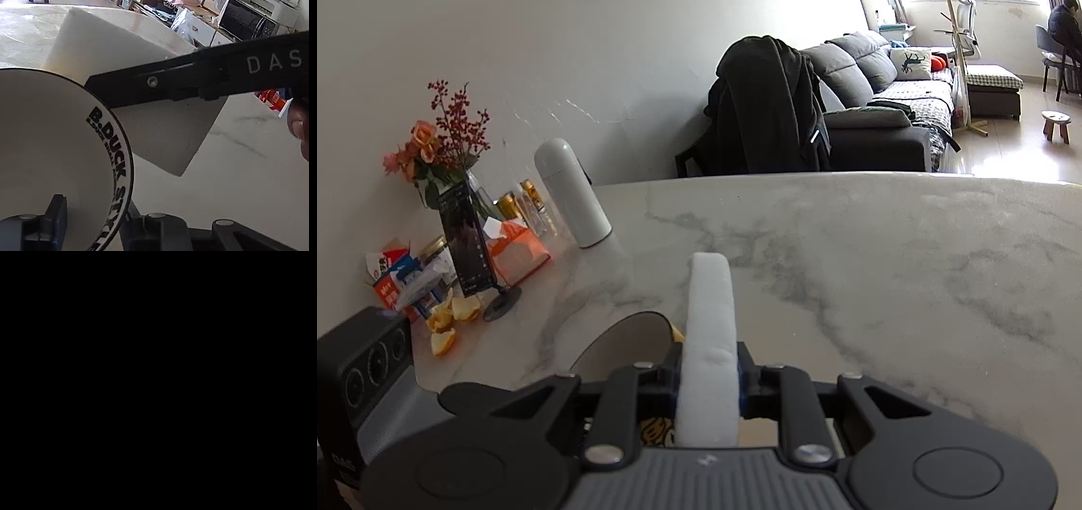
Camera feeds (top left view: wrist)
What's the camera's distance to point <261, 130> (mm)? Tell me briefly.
That's 388 millimetres.

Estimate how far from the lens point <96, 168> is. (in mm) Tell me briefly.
Depth: 134 millimetres.

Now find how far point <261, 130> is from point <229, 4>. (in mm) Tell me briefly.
roughly 2047 millimetres

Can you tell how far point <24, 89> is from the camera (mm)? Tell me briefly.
I'd estimate 143 millimetres.

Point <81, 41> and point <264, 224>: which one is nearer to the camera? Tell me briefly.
Looks like point <81, 41>.

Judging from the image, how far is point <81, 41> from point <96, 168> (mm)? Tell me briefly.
About 67 millimetres apart.

